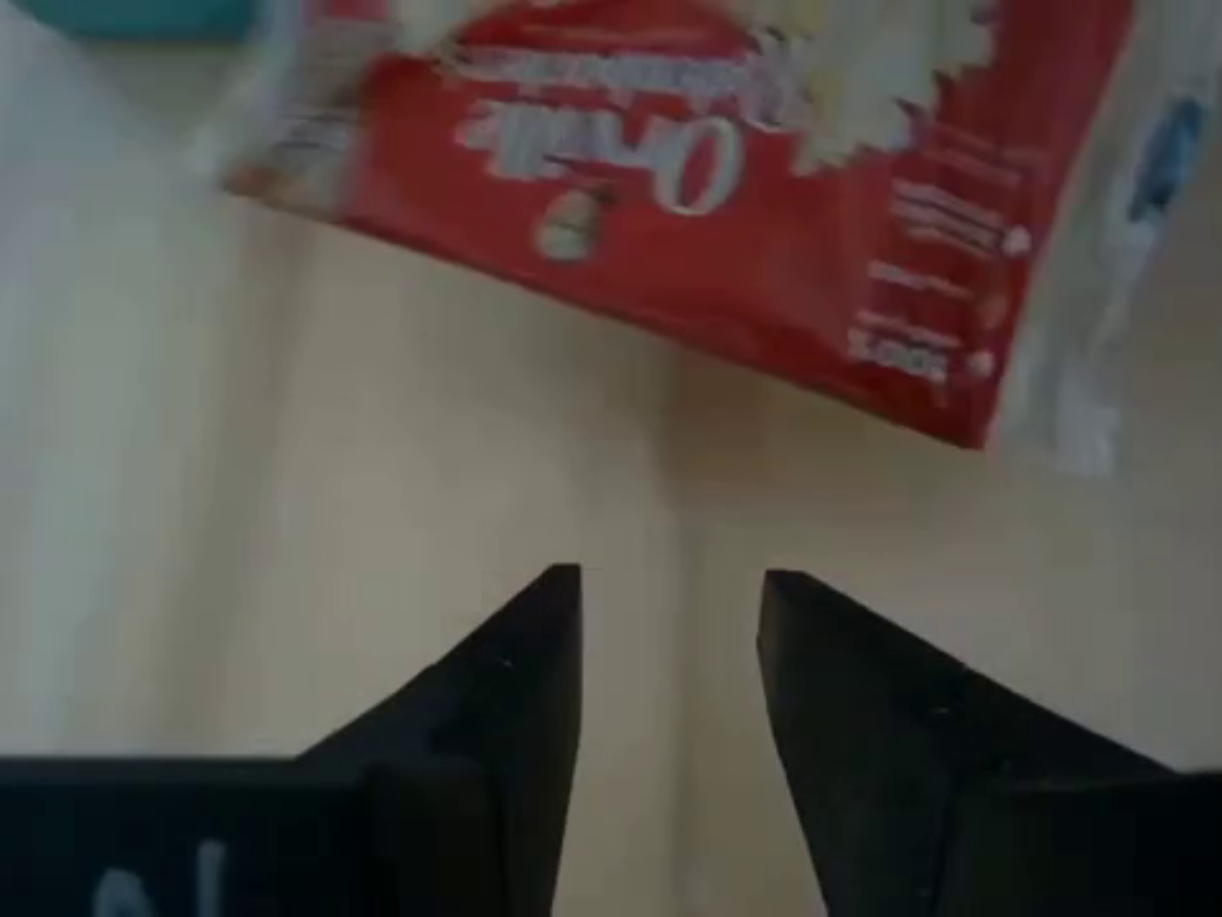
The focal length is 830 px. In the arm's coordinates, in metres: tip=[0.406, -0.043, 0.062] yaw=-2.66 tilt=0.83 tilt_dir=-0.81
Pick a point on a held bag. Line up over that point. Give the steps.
Held bag: at (731, 154)
Going straight down, the gripper lands at: (752, 691)
Offset right in the picture: about 0.013 m (measured in the arm's xy plane; from this camera angle, the point appears left of the landing spot)
Offset up in the picture: about 0.068 m
Picture right, in the arm's axes = (cos(yaw), sin(yaw)) = (cos(-2.66), sin(-2.66)) = (-0.886, -0.463)
Picture up, in the arm's axes = (-sin(yaw), cos(yaw)) = (0.463, -0.886)
Move = offset right * picture right + offset up * picture up = 0.013 * (-0.886, -0.463) + 0.068 * (0.463, -0.886) = (0.020, -0.066) m
Goal = tip + move = (0.406, -0.043) + (0.020, -0.066) = (0.426, -0.109) m
Length of the move = sqrt(0.020^2 + (-0.066)^2) = 0.069 m
Lined up already (within 0.02 m)? 0.069 >= 0.02, so no
